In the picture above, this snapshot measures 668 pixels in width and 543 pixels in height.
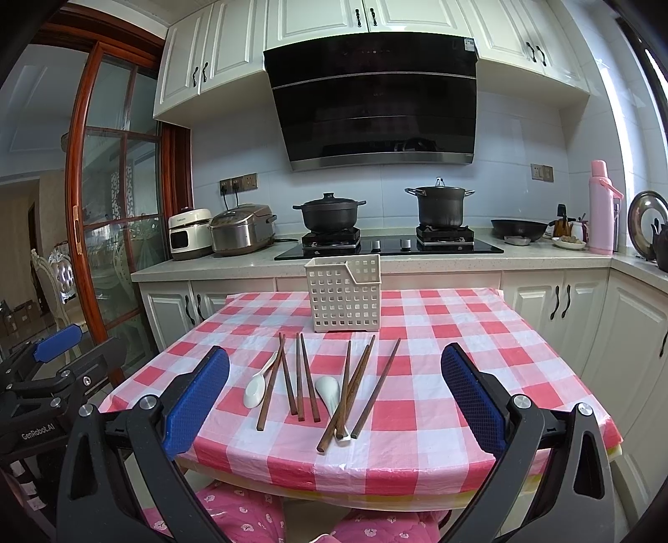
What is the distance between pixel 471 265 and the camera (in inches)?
27.38

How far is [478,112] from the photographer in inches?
40.23

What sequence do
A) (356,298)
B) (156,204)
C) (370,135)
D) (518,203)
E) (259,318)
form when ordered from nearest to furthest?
(356,298) < (259,318) < (370,135) < (518,203) < (156,204)

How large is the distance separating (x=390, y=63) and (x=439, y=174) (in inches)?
24.10

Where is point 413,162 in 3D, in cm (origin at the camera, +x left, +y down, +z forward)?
(-37.1, -54.5, 110.9)

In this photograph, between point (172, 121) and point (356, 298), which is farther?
point (172, 121)

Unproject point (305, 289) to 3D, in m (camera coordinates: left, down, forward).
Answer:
(0.095, 0.043, 0.822)

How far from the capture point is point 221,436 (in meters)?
0.26

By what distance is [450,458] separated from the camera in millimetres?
208

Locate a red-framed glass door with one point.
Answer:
(112, 200)

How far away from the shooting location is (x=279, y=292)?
2.765 ft

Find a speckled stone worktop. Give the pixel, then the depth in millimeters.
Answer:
(417, 260), 720 millimeters

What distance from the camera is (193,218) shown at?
1105 millimetres

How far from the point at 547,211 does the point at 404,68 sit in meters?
1.10

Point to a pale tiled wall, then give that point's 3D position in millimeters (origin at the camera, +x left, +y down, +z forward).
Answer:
(242, 146), at (540, -754, 1293)

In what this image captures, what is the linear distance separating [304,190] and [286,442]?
1.24m

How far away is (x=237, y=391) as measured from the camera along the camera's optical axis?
0.36m

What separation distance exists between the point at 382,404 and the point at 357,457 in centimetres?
9.4

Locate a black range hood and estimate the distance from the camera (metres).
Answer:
(375, 100), 0.908 metres

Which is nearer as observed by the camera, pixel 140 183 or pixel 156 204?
pixel 140 183

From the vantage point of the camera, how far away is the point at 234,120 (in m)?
1.25
